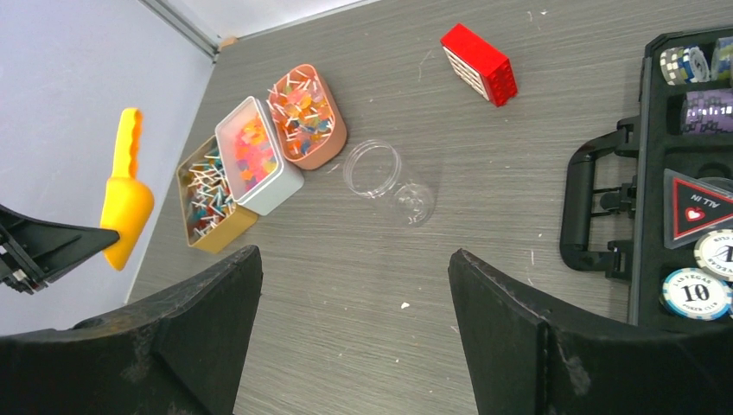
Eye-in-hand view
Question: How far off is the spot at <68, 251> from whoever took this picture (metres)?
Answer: Around 0.394 metres

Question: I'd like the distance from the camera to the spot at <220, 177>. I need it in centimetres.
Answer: Around 68.4 centimetres

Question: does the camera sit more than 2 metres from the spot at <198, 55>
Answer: Nope

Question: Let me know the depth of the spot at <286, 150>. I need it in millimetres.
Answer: Around 588 millimetres

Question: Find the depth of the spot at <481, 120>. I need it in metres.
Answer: Around 0.480 metres

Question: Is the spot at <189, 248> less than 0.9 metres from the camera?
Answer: Yep

